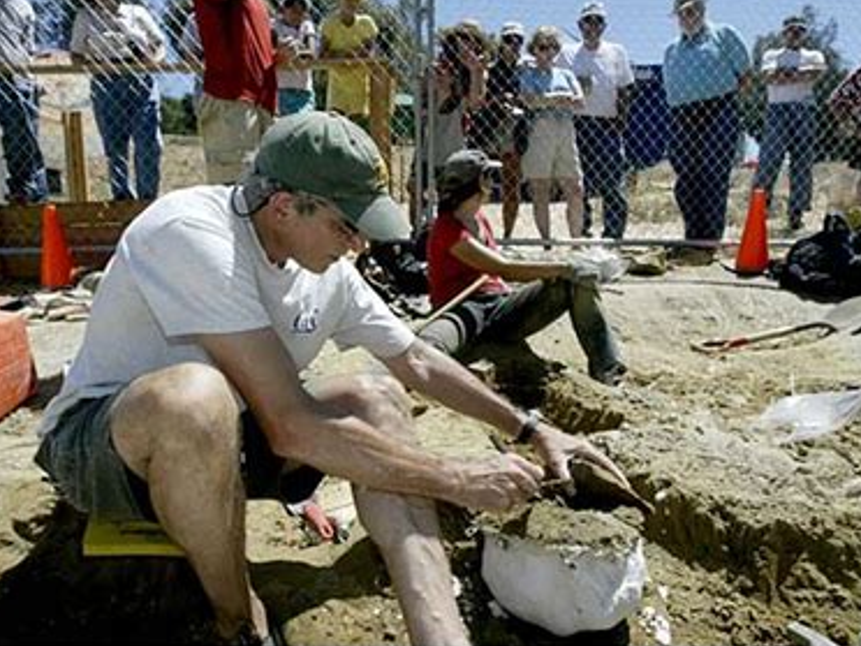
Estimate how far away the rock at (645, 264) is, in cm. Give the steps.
Endpoints: (627, 262), (669, 262)
True size: about 26.1 cm
Size in the image = 669 - 627 = 42 px
Focal length: about 1040 px
Distance from the camera = focal length * true size / size in the image = 1040 * 26.1 / 42 = 646.3 cm
